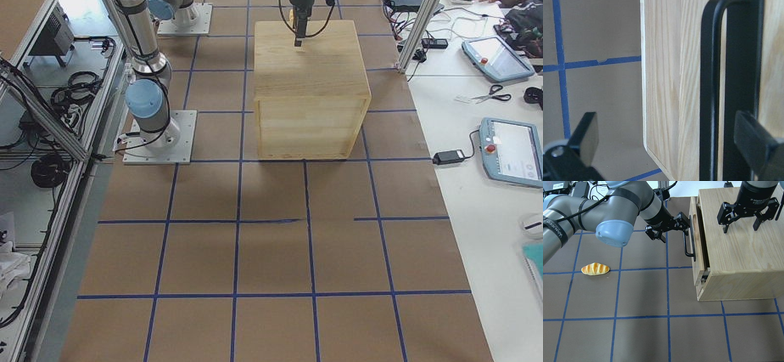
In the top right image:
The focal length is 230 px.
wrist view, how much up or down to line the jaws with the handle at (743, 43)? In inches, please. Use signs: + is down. -2.0
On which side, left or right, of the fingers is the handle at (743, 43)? right
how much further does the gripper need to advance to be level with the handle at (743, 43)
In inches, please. 0.8
